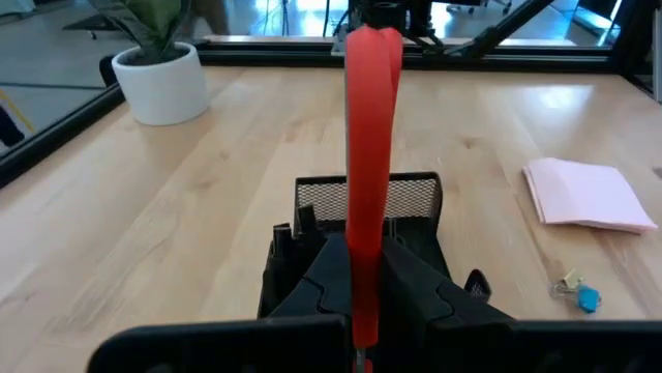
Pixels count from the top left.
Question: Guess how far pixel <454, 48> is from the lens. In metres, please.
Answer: 0.529 metres

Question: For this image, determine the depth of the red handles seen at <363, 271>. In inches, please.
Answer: 3.1 inches

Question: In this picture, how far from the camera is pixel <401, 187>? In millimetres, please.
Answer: 241 millimetres

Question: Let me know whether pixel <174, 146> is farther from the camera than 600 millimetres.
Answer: no

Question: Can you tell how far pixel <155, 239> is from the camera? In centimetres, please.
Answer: 27.2 centimetres

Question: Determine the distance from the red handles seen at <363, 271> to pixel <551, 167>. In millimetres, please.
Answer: 294 millimetres

